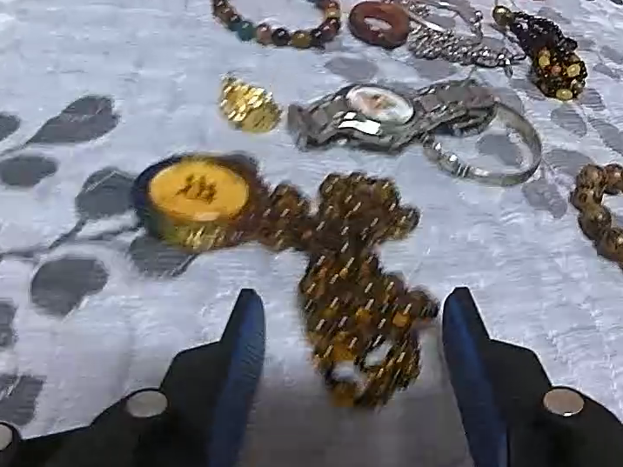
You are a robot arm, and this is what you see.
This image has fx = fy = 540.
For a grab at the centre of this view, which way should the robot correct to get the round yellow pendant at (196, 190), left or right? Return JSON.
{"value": "left"}
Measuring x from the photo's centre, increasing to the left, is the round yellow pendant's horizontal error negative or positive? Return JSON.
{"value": "positive"}
